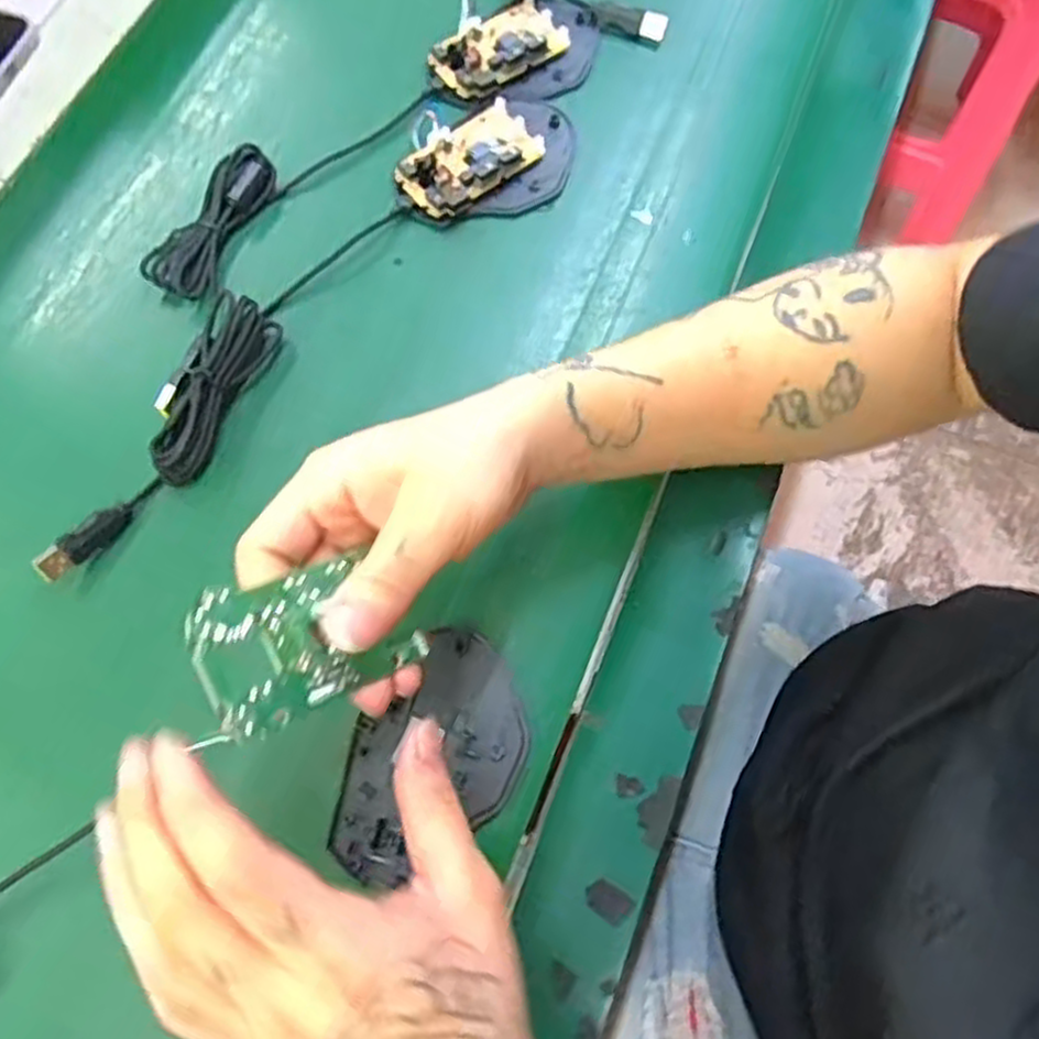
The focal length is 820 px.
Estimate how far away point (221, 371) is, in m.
0.395
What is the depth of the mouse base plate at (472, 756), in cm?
35.7
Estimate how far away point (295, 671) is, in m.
0.266
